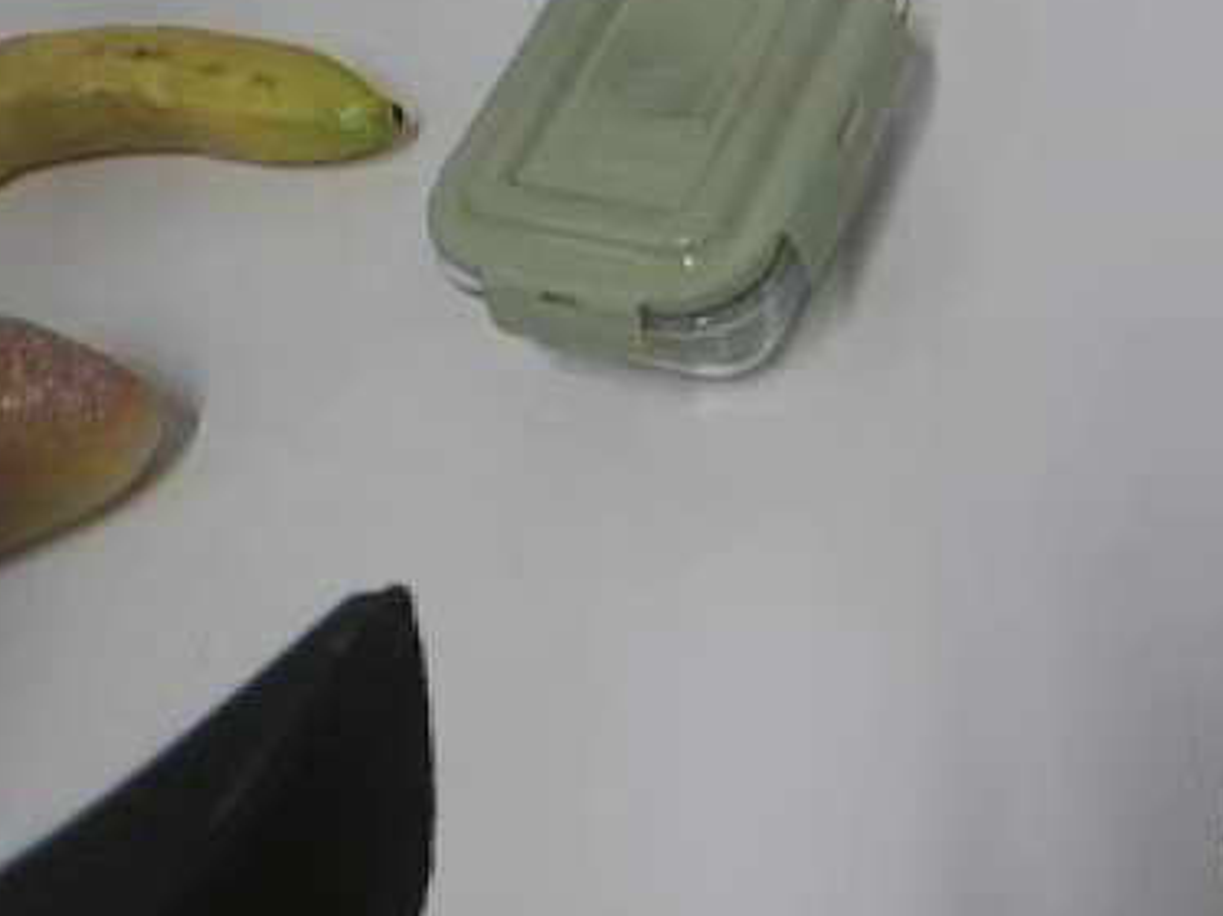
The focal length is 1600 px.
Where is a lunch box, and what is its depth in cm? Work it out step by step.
Pixel: (668, 129)
Edge pixels: (520, 50), (853, 216)
Apparent size = sqrt((853 - 520)^2 + (216 - 50)^2) = 372 px
Physical size ≈ 10.6 cm
Distance = focal length * physical size / apparent size = 1600 * 10.6 / 372 = 45.6 cm
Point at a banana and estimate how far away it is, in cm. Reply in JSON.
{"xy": [103, 112], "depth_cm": 51.2}
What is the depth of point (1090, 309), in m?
0.438
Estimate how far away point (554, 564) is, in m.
0.417
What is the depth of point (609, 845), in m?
0.372
